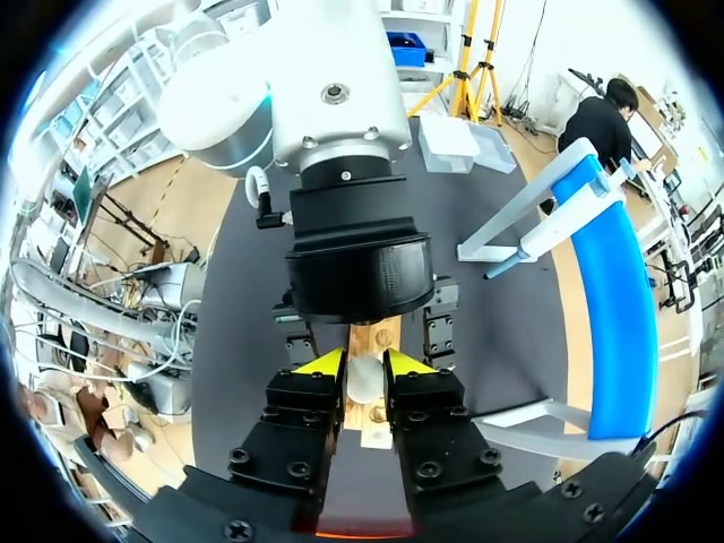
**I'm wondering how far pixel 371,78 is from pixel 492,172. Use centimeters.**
About 46.3 centimetres.

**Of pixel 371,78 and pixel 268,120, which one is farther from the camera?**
Pixel 268,120, I'd say.

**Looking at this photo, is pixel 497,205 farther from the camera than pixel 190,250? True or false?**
False

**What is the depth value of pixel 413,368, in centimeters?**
Roughly 10.9 centimetres from the viewpoint.

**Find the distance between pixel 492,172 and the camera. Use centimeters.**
Its depth is about 46.1 centimetres.

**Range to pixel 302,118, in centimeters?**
11.1 centimetres, roughly.

